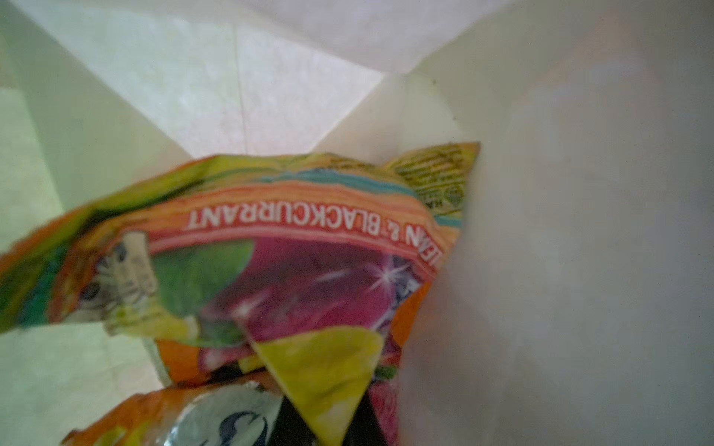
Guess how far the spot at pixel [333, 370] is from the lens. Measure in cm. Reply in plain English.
6.3 cm or so.
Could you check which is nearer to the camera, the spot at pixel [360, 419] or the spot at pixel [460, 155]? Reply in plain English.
The spot at pixel [360, 419], it seems.
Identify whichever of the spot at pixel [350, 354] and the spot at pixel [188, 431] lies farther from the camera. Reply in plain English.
The spot at pixel [188, 431] is further.
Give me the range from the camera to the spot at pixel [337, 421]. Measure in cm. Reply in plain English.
6.1 cm, roughly.
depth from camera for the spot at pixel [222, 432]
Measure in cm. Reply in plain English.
Looks like 8.8 cm.
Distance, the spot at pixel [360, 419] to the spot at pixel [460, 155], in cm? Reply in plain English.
About 8.4 cm, straight-line.
